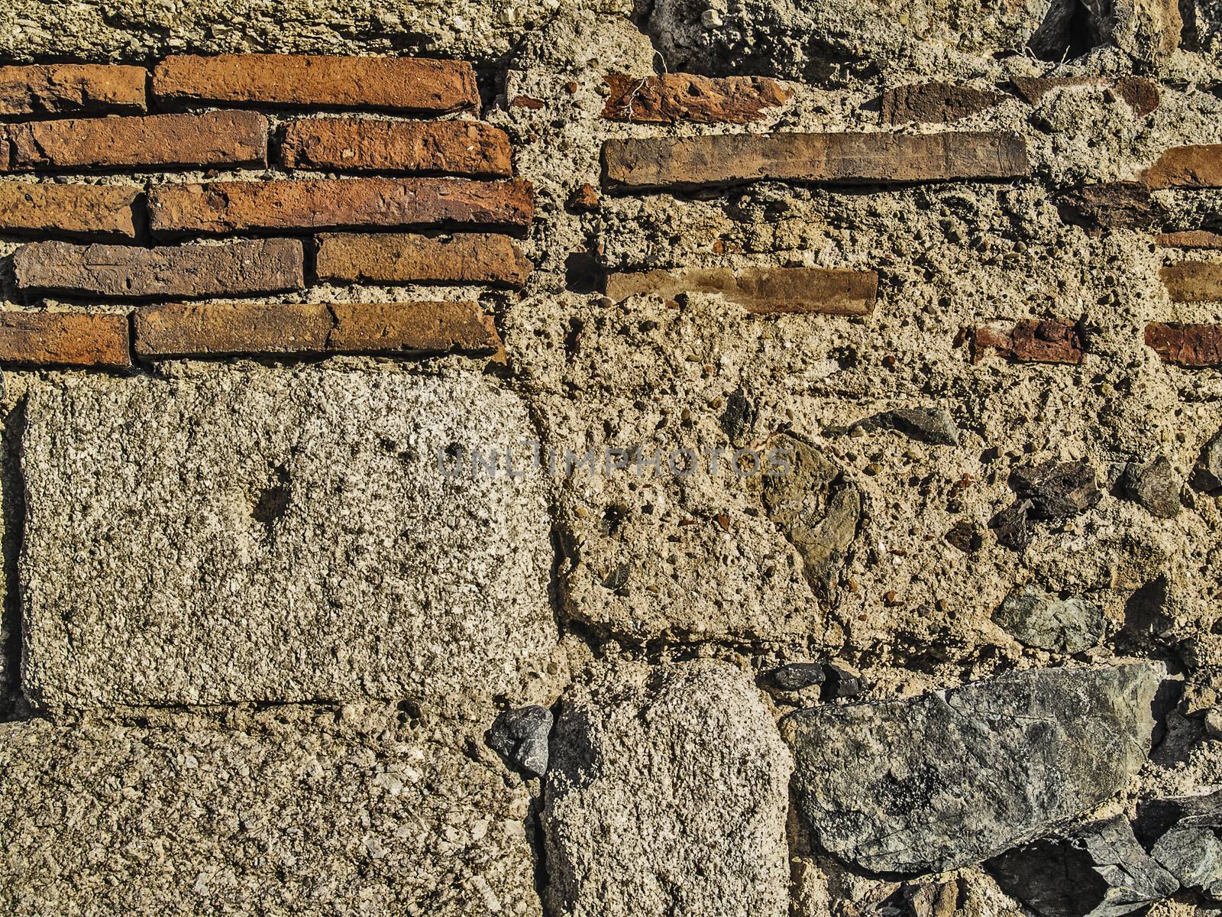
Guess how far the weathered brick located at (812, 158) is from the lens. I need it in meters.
1.34
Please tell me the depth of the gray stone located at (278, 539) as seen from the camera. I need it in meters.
1.26
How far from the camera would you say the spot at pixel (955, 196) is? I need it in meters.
1.35
